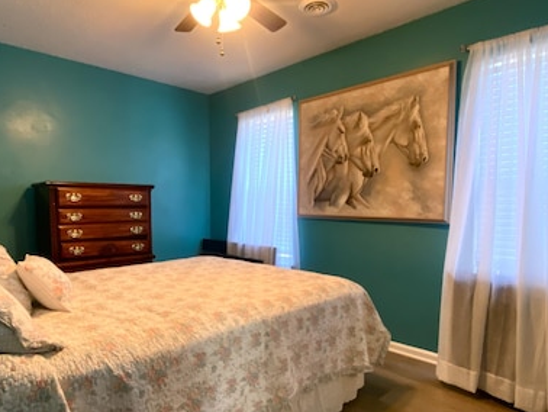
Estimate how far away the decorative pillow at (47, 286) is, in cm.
157.5
